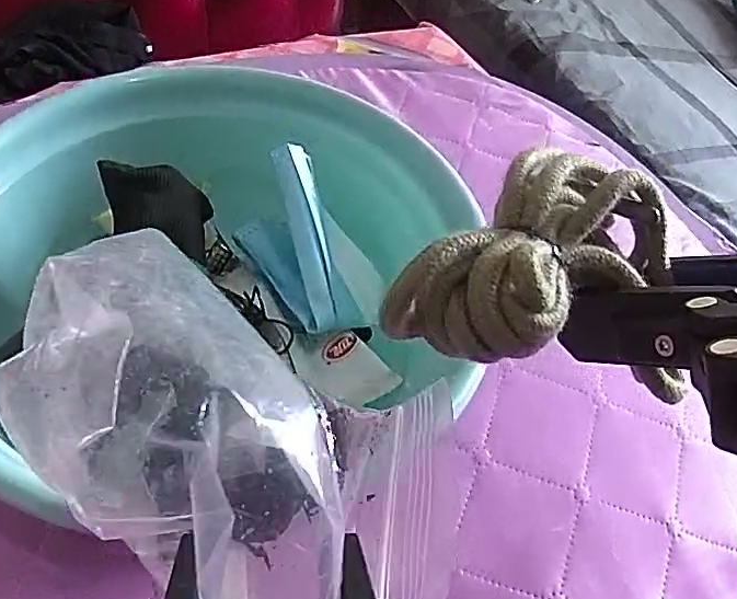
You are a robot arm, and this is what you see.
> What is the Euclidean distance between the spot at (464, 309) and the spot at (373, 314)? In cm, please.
approximately 19.7 cm
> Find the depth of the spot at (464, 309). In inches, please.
approximately 5.7 in
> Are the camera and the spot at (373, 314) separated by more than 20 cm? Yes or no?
yes
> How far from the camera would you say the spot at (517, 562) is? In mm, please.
approximately 303 mm
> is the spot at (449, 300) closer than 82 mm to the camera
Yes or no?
no
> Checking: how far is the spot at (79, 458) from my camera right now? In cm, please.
approximately 11.7 cm
